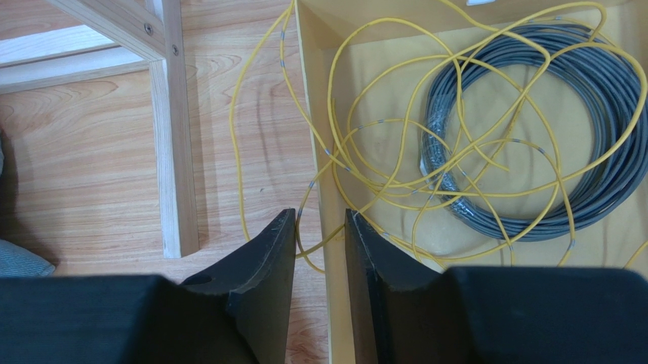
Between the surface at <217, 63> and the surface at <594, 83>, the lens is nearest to the surface at <594, 83>.
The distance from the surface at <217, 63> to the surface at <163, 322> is 21.6 centimeters.
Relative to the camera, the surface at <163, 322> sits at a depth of 3.5 centimeters.
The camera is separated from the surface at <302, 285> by 21.0 centimeters.
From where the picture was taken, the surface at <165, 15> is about 20.6 centimeters away.
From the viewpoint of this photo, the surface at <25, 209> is 24.1 centimeters away.
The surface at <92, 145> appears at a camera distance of 23.5 centimeters.
